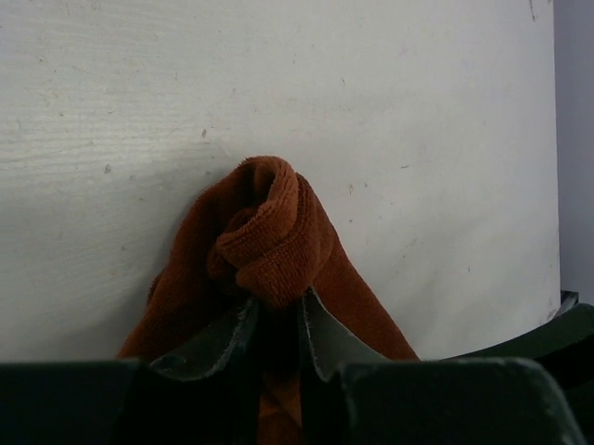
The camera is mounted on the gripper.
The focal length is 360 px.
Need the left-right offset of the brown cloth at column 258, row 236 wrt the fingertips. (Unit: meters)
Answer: 0.007 meters left
